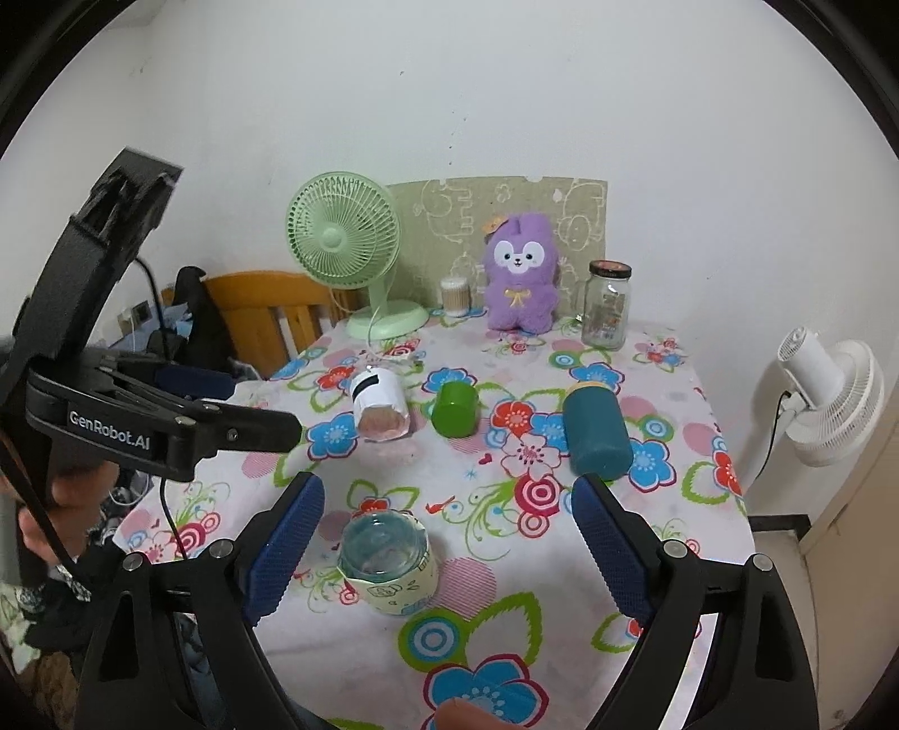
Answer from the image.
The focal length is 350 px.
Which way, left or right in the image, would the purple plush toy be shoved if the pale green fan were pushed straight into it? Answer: right
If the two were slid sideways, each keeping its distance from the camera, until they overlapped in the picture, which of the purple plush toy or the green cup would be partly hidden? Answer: the purple plush toy
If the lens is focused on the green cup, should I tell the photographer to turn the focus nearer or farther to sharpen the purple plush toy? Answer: farther
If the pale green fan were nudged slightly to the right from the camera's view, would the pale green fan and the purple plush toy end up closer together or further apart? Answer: closer together
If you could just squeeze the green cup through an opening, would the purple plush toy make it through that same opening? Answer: no
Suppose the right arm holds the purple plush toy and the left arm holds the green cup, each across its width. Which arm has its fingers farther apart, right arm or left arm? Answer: right arm
